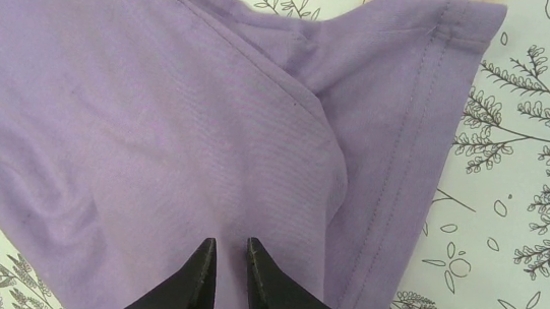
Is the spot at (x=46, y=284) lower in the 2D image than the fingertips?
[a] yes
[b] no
a
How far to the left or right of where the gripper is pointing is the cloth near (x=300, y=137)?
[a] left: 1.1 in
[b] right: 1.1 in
b
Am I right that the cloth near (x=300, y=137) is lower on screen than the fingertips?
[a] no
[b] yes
a
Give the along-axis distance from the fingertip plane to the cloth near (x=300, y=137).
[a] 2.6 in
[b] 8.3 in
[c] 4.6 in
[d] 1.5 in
d
